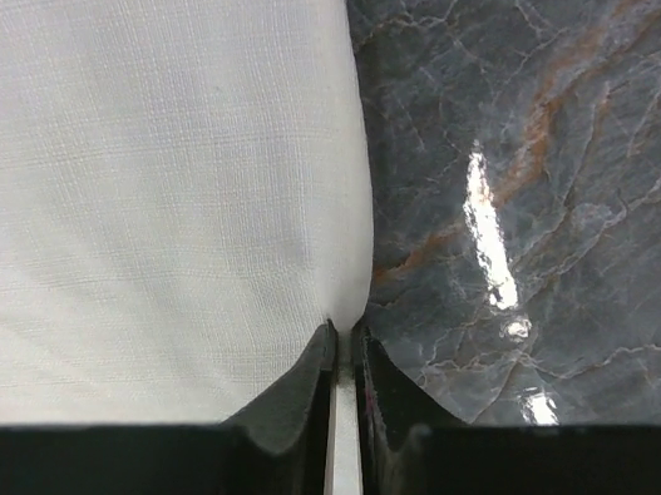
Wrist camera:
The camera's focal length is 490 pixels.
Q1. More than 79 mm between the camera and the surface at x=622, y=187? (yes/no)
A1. Yes

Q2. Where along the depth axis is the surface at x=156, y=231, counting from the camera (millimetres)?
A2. That's 144 mm.

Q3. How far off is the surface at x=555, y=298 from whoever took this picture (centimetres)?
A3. Around 13.8 cm.

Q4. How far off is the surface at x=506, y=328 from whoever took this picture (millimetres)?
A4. Estimated at 143 mm.

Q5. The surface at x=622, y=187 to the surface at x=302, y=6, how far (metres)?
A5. About 0.092 m.

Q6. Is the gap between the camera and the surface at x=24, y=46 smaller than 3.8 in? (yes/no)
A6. No

